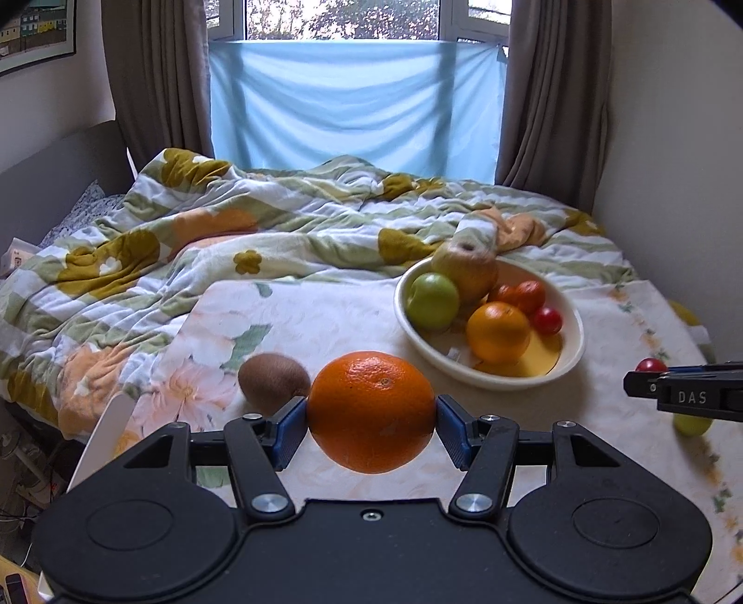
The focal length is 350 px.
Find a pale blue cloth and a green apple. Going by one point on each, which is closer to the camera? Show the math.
Pale blue cloth: at (419, 108), depth ≈ 126.0 cm
Green apple: at (432, 305), depth ≈ 31.0 cm
Compare the depths: 31.0 < 126.0
Closer: green apple
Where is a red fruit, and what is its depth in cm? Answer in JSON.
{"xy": [548, 321], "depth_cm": 32.4}
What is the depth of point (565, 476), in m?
0.065
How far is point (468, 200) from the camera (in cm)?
102.7
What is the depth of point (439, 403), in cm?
13.2
